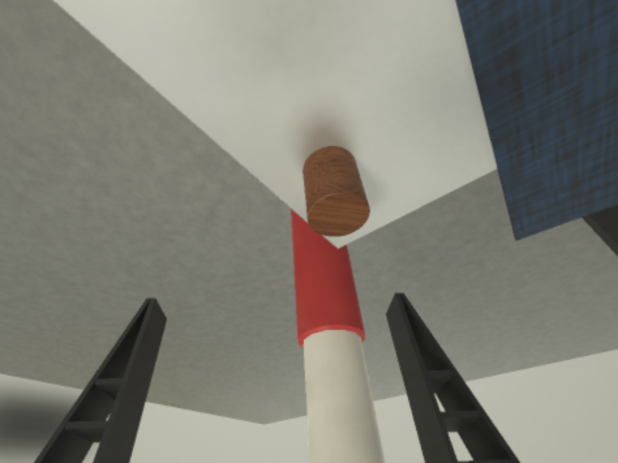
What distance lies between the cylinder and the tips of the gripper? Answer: Roughly 9 cm
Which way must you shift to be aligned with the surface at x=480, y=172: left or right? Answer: Right
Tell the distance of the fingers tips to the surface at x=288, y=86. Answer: Roughly 13 cm
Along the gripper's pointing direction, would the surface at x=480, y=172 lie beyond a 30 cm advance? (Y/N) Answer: N
